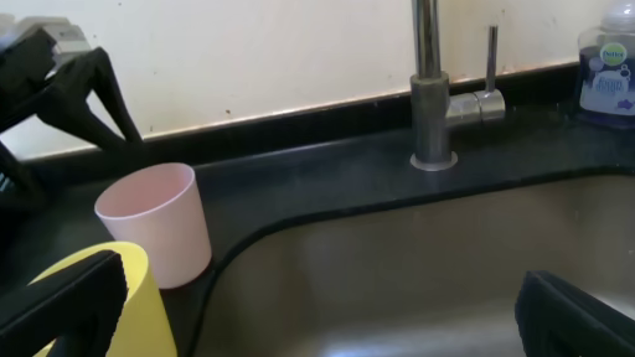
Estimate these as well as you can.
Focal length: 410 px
You point straight at the yellow cup at 153,329 after moving 96 mm to the left and 128 mm down.
The left/right gap between the gripper fingers and the soap bottle at 626,45 measures 291 mm to the right.
The Euclidean distance from the gripper fingertips to the faucet at 444,113 is 319 mm.
Seen from the wrist camera, the pink cup at 155,212 is offset from the fingertips by 120 mm to the left.
The approach-axis offset between the TCP and the pink cup at 155,212 is 154 mm.
Ignoring sideways offset, the yellow cup at 153,329 is ahead of the fingertips along the approach axis by 75 mm.
